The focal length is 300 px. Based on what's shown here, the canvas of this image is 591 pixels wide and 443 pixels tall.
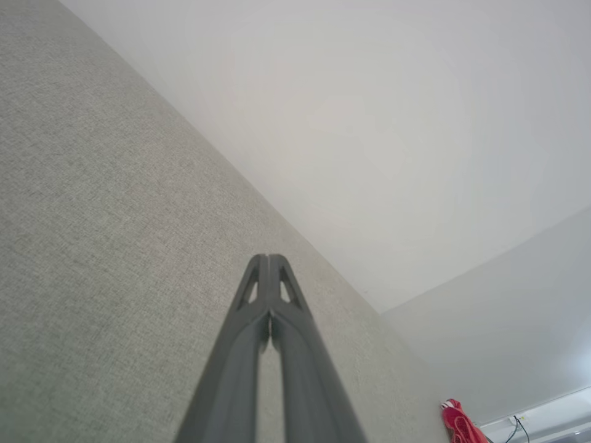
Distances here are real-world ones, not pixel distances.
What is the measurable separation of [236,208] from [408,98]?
0.399 m

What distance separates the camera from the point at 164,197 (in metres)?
0.277

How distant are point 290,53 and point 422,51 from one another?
0.224 m

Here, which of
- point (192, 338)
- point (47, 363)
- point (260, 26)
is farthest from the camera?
point (260, 26)

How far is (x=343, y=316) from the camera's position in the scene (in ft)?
1.385

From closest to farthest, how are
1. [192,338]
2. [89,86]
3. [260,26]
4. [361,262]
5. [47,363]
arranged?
[47,363]
[192,338]
[89,86]
[260,26]
[361,262]

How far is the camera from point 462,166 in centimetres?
64.1

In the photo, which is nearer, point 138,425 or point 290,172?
point 138,425

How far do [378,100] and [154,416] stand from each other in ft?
1.865

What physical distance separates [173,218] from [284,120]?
37.2 cm

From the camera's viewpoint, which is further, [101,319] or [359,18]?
[359,18]

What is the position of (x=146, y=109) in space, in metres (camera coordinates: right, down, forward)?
(-0.181, -0.137, 0.353)

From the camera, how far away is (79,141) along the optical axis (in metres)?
0.234

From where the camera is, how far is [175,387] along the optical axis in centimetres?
18.7

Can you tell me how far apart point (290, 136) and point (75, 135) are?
1.340 ft

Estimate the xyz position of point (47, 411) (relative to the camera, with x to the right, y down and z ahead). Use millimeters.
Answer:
(-117, 91, 134)

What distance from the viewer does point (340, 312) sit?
42.3 centimetres

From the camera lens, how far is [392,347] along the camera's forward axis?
50.7cm

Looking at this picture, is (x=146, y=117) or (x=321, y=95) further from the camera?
(x=321, y=95)

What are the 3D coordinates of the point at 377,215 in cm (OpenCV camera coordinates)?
(18.2, -1.4, 69.6)

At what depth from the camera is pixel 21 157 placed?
18.6 centimetres

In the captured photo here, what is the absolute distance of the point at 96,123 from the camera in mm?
263

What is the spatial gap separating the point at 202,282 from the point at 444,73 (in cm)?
54.5
